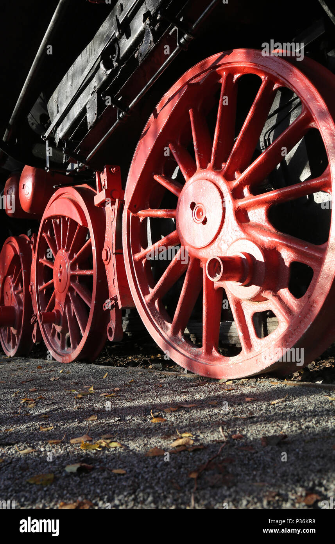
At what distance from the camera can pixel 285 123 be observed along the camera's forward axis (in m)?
2.21

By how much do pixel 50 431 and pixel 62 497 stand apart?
1.97 feet

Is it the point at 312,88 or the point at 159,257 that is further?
the point at 159,257

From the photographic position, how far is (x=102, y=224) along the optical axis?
3.27 m

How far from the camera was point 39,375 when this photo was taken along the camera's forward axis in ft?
9.92

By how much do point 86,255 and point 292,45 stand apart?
7.81ft

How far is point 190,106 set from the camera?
229 centimetres

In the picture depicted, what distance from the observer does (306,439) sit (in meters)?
1.13

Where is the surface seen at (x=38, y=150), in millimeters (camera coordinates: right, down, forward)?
(-1383, -1301, 4102)

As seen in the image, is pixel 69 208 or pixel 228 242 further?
pixel 69 208

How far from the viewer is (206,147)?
2.26 meters

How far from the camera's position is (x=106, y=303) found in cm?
290

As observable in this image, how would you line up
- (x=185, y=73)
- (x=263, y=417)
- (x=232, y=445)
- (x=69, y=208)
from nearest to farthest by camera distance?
(x=232, y=445) → (x=263, y=417) → (x=185, y=73) → (x=69, y=208)

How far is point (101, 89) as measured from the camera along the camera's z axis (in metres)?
2.58

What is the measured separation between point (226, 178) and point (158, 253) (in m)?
0.76

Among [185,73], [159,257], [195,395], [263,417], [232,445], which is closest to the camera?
[232,445]

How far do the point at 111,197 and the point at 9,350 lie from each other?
3.38m

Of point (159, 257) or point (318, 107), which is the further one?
point (159, 257)

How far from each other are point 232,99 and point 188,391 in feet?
5.08

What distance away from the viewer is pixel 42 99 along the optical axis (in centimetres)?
384

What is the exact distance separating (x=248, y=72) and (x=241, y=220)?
0.73m

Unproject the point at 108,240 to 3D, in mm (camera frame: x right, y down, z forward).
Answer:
(-455, -243, 2951)

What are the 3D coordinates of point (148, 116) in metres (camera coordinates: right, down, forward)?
(-0.14, -1.14, 2.80)
